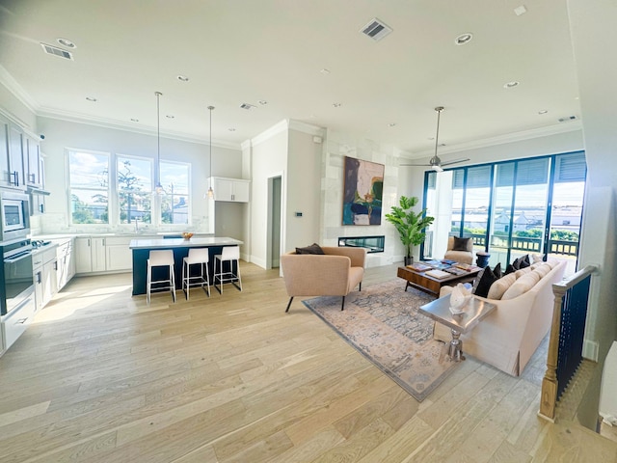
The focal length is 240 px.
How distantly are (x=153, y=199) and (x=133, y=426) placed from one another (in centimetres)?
543

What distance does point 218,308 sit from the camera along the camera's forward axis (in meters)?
3.56

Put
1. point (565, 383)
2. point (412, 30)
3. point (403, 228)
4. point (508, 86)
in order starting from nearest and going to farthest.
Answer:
1. point (565, 383)
2. point (412, 30)
3. point (508, 86)
4. point (403, 228)

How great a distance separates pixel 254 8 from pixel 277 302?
3547mm

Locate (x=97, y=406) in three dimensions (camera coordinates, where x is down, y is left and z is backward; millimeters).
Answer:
(1267, 1526, -1765)

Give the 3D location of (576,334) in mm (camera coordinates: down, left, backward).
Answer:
(985, -2567, -2338)

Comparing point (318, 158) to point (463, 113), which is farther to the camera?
point (318, 158)

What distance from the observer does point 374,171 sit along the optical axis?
654cm

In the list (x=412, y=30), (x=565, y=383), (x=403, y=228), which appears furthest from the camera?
(x=403, y=228)

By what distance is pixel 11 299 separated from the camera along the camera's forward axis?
97.0 inches

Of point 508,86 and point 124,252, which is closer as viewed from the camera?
point 508,86

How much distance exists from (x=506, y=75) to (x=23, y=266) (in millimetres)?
6354

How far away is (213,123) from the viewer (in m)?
5.37

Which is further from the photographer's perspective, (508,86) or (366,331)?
(508,86)

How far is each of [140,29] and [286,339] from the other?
12.1 ft

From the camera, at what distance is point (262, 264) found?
6031 millimetres

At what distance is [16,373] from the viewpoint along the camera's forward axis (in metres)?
2.07

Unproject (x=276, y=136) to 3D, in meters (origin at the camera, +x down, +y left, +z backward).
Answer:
(-2.17, 0.74, -5.55)

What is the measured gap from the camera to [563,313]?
197 centimetres

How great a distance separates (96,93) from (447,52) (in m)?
5.25

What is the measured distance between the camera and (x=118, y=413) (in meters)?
1.71

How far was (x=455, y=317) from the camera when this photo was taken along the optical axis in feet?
6.99

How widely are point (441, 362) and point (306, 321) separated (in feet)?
5.08
